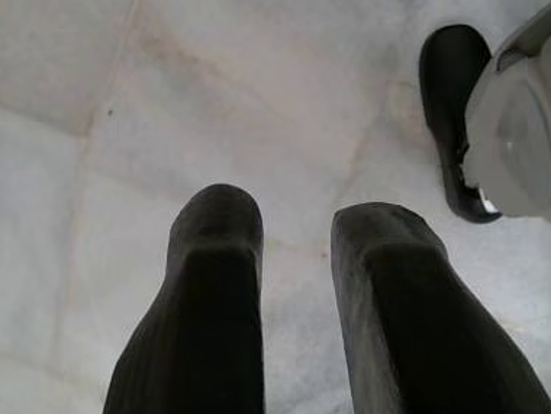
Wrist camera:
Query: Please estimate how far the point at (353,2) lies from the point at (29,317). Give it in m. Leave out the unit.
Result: 0.508
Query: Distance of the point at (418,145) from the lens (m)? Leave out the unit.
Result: 0.609
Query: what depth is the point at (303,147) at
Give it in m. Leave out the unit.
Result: 0.617
